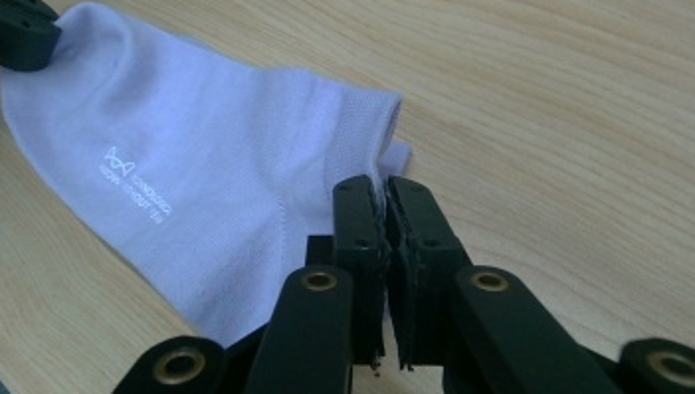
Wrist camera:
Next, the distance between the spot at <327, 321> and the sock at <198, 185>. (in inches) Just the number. 4.0
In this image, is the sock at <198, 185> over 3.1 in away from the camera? Yes
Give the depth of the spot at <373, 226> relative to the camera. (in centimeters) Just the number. 8.5
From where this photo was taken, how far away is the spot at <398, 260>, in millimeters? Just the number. 86
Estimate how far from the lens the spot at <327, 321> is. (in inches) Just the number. 2.4
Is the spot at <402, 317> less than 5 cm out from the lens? No
